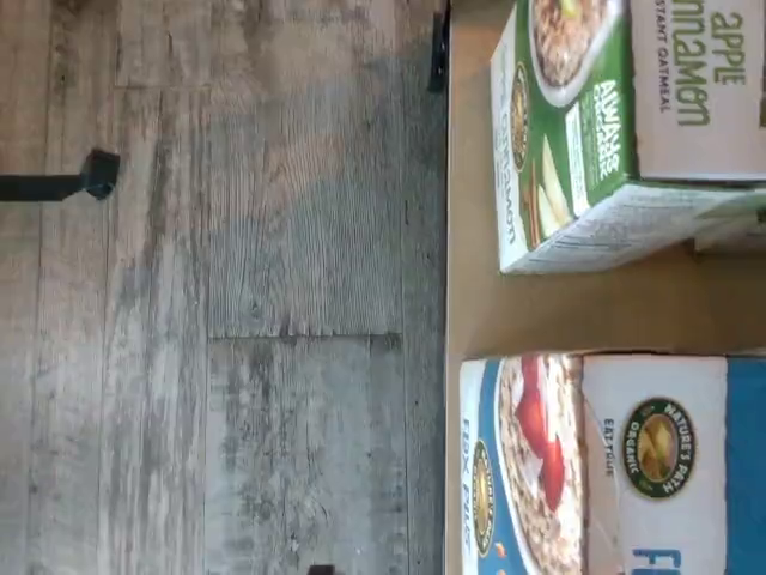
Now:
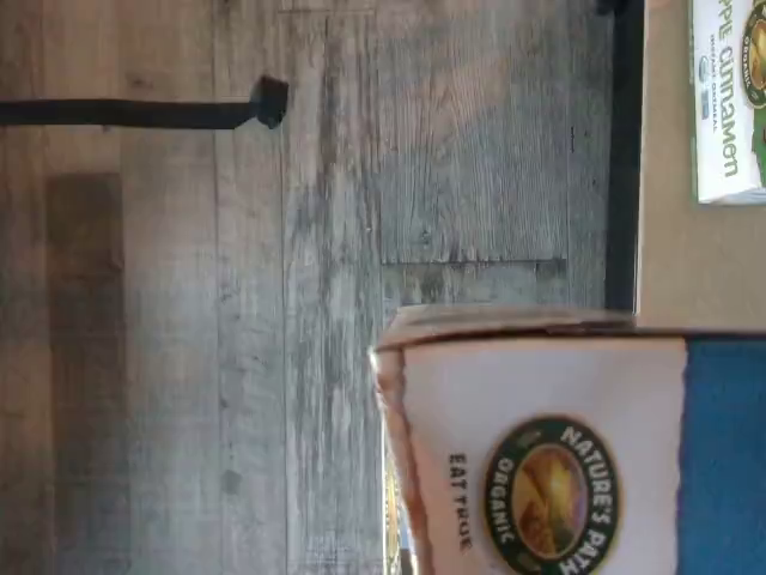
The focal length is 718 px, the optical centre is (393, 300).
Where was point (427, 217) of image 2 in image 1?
[258, 290]
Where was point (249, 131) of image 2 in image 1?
[77, 202]
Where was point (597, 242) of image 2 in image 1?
[433, 317]
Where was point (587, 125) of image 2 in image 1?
[421, 199]
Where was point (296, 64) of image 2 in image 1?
[128, 137]
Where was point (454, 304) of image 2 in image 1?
[284, 380]
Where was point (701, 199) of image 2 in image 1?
[502, 269]
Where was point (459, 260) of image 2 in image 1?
[290, 334]
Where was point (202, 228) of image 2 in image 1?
[23, 301]
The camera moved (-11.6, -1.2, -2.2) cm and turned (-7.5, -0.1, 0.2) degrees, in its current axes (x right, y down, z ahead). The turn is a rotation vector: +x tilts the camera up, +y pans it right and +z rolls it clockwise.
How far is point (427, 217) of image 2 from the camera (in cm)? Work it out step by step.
In image 1: (258, 290)
Lens distortion: small
With the camera's turn undone = (258, 290) rotated by (7.5, 0.1, -0.2) degrees = (258, 196)
Parallax in x = 258 - 427 = -169 px
Pixels from centre = 258 - 393 = -135 px
Depth = (focal length × move right - pixels from centre × move ahead) / parallax = (718 × (-11.6) - (-135) × (-2.2)) / (-169) = (-8328.8 - 297) / (-169) = -8625.8 / (-169) = 51.0 cm
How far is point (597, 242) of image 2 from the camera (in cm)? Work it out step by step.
In image 1: (433, 317)
Lens distortion: small
With the camera's turn undone = (433, 317) rotated by (7.5, 0.1, -0.2) degrees = (434, 223)
Parallax in x = 434 - 597 = -163 px
Pixels from centre = 434 - 393 = 41 px
Depth = (focal length × move right - pixels from centre × move ahead) / parallax = (718 × (-11.6) - 41 × (-2.2)) / (-163) = (-8328.8 - (-90.2)) / (-163) = -8238.6 / (-163) = 50.5 cm
